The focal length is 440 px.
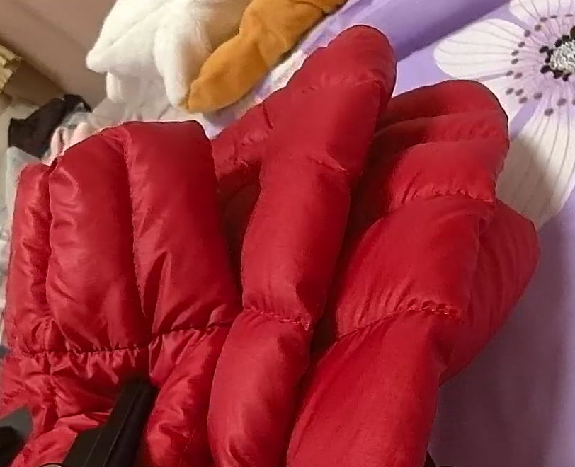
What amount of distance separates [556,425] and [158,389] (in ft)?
0.41

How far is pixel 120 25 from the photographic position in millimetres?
460

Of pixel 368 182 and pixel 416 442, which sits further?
pixel 368 182

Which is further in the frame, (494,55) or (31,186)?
(494,55)

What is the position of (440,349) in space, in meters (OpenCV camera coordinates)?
(0.030, 0.022, 0.080)

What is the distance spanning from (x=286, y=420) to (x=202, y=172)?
0.232 ft

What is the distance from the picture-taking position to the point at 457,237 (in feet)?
0.29

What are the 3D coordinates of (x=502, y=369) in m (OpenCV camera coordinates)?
(0.081, 0.048, 0.144)

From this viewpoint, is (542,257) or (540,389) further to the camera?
(542,257)

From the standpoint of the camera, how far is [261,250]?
0.10 m

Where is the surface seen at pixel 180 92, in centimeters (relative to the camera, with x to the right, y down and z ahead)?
(-10.8, -15.0, 43.3)

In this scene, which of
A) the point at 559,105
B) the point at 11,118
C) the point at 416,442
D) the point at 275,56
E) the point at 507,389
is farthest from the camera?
the point at 11,118

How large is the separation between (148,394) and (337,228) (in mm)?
60

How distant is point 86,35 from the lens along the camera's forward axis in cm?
127.3

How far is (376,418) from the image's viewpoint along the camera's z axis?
0.07 m

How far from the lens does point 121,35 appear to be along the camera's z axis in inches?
18.19

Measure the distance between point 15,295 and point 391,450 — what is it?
0.11 m

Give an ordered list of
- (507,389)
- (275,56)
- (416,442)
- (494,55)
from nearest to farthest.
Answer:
(416,442)
(507,389)
(494,55)
(275,56)

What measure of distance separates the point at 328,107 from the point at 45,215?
83 mm

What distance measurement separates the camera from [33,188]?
0.11 meters

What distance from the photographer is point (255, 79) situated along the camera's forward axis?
0.42m

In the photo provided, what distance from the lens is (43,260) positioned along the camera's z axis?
0.365ft

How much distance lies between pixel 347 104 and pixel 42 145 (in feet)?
4.60
